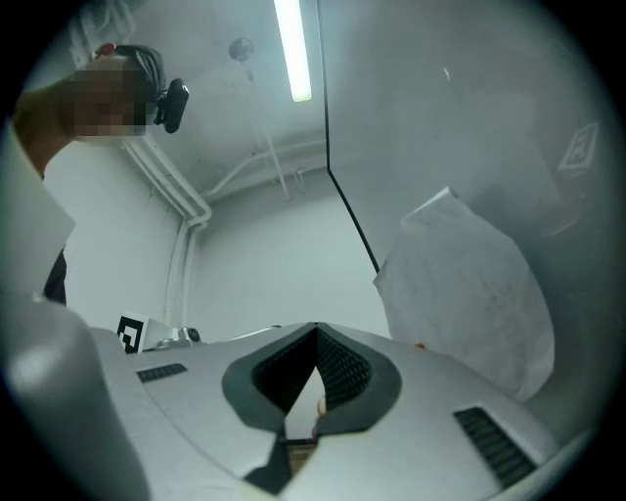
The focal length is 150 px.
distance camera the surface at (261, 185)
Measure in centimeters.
About 234.7 centimeters
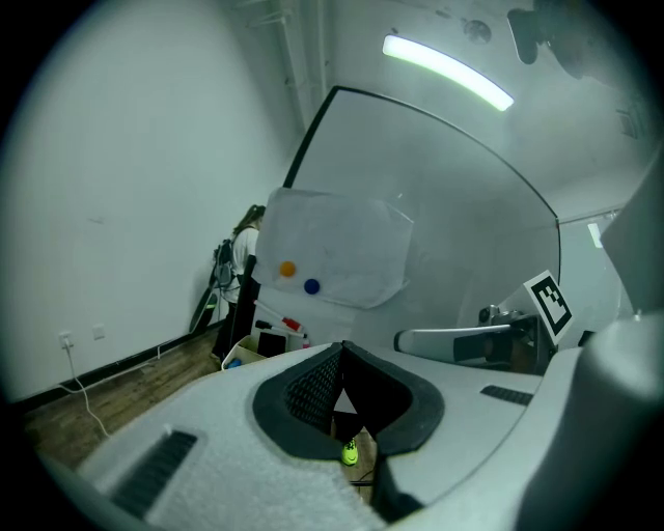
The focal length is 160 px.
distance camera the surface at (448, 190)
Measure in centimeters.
About 32.3 centimeters
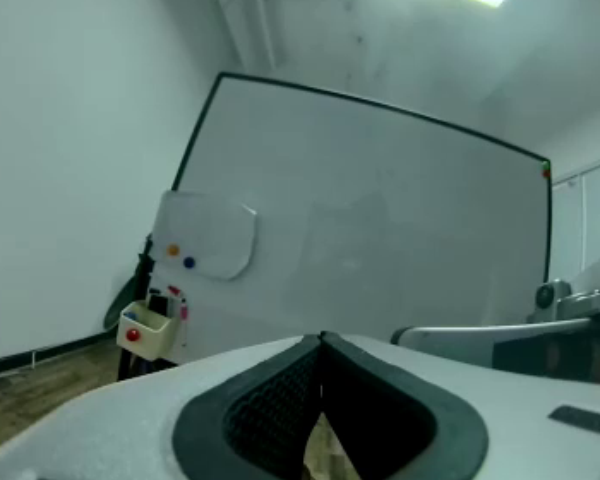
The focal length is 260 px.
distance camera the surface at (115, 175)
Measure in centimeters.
About 175.8 centimeters
